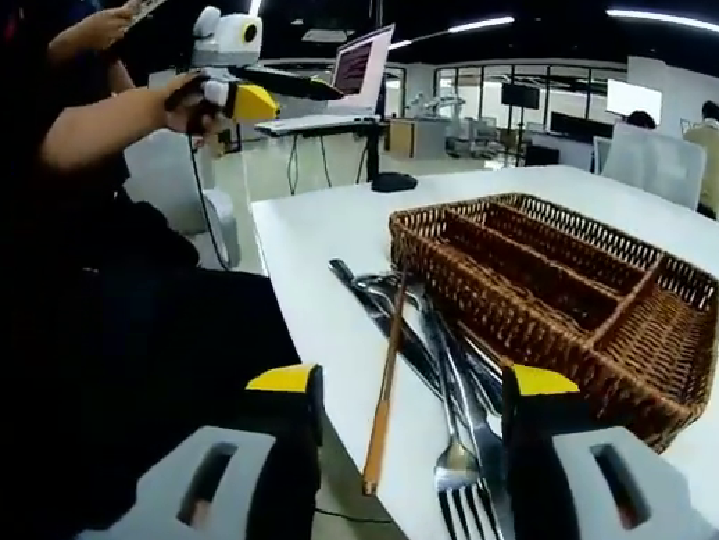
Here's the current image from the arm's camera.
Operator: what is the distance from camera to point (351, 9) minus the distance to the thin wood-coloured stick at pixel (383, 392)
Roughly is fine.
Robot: 295 centimeters more distance.
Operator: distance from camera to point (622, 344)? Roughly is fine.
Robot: It's 17 centimeters away.
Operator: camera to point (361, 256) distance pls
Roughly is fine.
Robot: 36 centimeters, roughly.
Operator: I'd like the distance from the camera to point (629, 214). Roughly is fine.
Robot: Somewhere near 44 centimeters.
